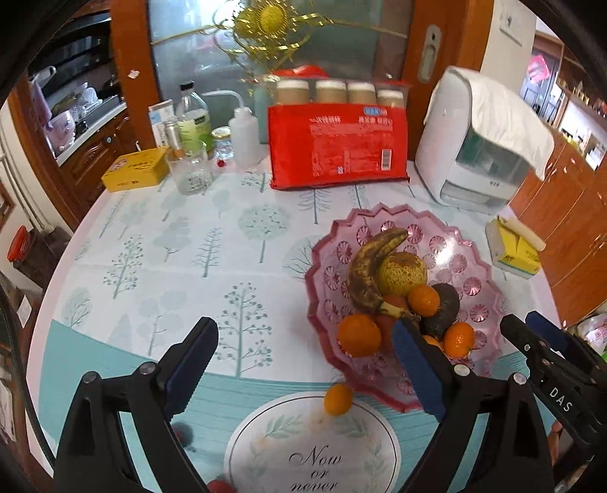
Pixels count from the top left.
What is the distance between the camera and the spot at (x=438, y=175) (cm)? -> It's about 39.3 cm away.
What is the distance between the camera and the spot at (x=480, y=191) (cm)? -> It's about 36.4 cm away.
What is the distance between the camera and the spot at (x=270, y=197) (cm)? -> It's about 41.6 cm away.
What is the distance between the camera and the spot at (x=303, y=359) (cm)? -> It's about 25.9 cm away.
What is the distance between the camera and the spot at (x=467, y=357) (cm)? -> It's about 21.6 cm away.
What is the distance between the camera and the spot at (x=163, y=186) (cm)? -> It's about 43.6 cm away.
